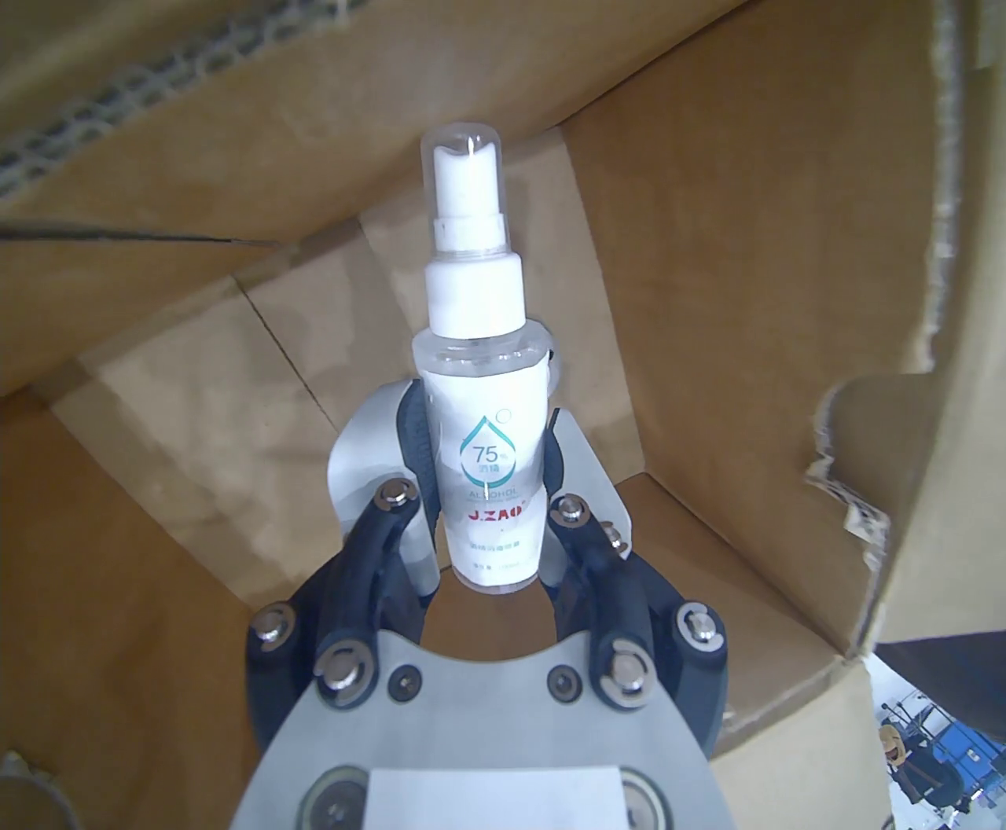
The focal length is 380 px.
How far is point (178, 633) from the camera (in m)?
0.176
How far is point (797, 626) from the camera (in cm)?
17.1
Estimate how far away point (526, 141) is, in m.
0.189
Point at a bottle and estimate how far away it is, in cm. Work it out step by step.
Position in the image: (480, 355)
Opposite edges: (414, 356), (548, 360)
Size in the image = sqrt((548 - 414)^2 + (360 - 356)^2) = 134 px
True size ≈ 3.9 cm
Distance from the camera = focal length * true size / size in the image = 380 * 3.9 / 134 = 11.1 cm
